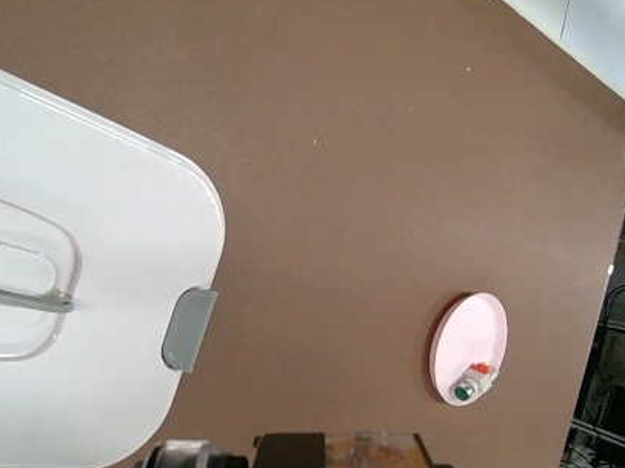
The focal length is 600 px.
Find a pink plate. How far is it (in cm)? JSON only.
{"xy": [471, 333], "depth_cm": 93.2}
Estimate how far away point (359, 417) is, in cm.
81.5
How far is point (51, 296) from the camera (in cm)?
37.9
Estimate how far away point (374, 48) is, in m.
0.71
